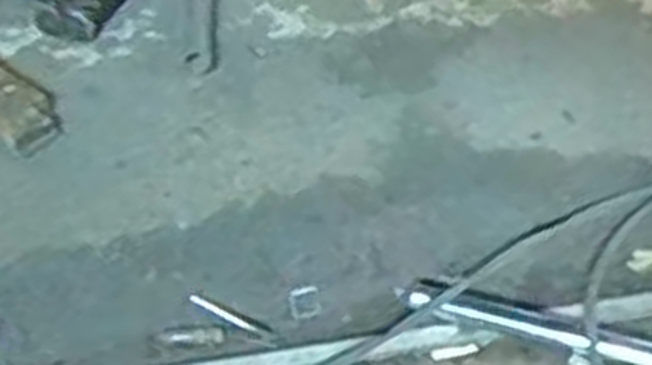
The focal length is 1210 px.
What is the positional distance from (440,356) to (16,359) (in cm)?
27.3

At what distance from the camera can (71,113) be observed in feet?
2.95

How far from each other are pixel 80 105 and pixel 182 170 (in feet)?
0.34

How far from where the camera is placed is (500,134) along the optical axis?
2.906ft

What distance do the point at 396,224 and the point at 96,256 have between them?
0.677 ft

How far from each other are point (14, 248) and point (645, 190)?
1.435 ft

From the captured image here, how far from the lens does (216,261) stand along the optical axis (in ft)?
2.68

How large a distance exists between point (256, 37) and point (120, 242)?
0.799ft

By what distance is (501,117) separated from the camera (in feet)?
2.95

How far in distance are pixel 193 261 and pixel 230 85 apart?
170 millimetres

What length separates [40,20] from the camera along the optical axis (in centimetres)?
98.1

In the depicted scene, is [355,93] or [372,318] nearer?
[372,318]

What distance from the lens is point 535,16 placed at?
1010mm

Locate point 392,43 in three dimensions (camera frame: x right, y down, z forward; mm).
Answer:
(53, -110, 969)

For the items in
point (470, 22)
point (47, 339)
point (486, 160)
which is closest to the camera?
point (47, 339)

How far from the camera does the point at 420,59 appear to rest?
0.95 meters

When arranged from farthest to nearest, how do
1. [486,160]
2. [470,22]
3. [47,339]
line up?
1. [470,22]
2. [486,160]
3. [47,339]

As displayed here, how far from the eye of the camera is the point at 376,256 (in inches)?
32.88

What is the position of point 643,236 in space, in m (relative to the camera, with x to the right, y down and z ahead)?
(0.222, 0.038, 0.843)

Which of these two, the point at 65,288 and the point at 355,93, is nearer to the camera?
the point at 65,288

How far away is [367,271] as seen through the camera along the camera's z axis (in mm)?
831

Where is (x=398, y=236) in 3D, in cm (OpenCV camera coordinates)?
(5.0, 3.7, 84.1)

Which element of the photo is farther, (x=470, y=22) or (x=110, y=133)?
(x=470, y=22)
